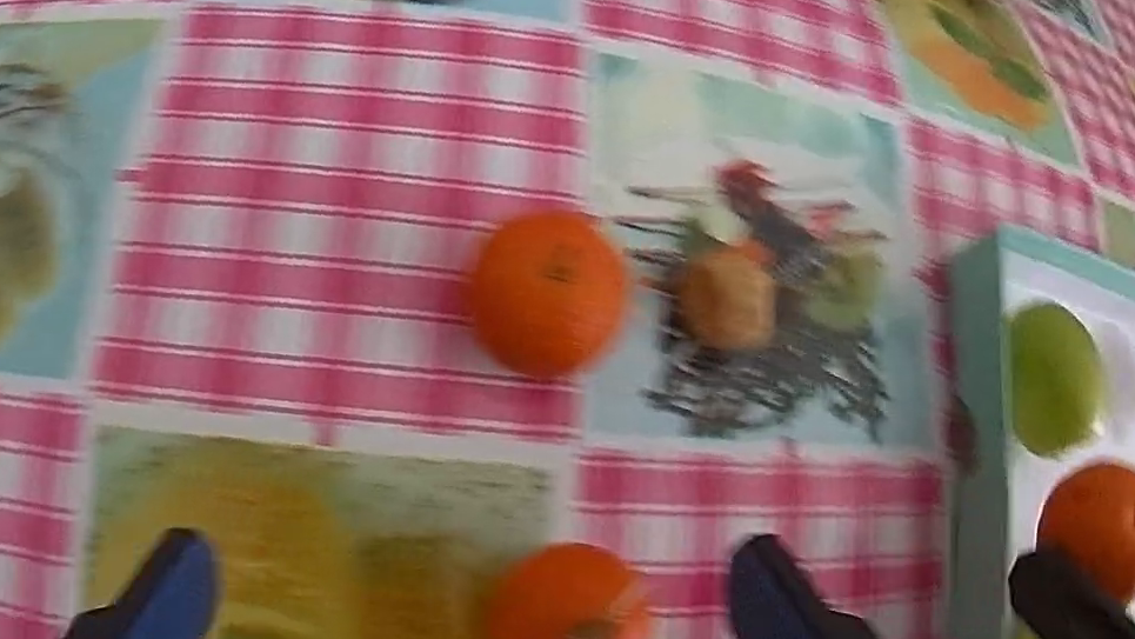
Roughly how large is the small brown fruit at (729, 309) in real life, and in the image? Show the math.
Physical size ~ 2.7 cm
Edges: (717, 245), (737, 350)
Apparent size = sqrt((737 - 717)**2 + (350 - 245)**2) = 107 px
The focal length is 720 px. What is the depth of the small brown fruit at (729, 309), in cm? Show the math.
Depth = focal length * physical size / apparent size = 720 * 2.7 / 107 = 18.2 cm
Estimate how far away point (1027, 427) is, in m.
0.173
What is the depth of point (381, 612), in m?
0.156
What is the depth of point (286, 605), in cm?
15.4
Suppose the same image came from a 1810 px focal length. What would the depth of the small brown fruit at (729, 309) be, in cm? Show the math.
Depth = focal length * physical size / apparent size = 1810 * 2.7 / 107 = 45.7 cm
